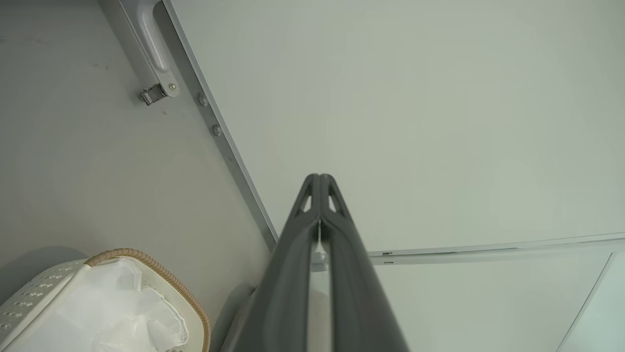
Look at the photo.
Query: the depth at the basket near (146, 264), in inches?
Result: Approximately 13.8 inches.
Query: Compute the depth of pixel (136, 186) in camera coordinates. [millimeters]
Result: 497 millimeters from the camera.
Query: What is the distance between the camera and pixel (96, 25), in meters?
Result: That's 0.453 meters.
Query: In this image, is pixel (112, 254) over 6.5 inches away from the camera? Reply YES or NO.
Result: YES
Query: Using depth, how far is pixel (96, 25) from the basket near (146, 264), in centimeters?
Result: About 48.5 centimeters, straight-line.
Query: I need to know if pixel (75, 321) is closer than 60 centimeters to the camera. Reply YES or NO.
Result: YES
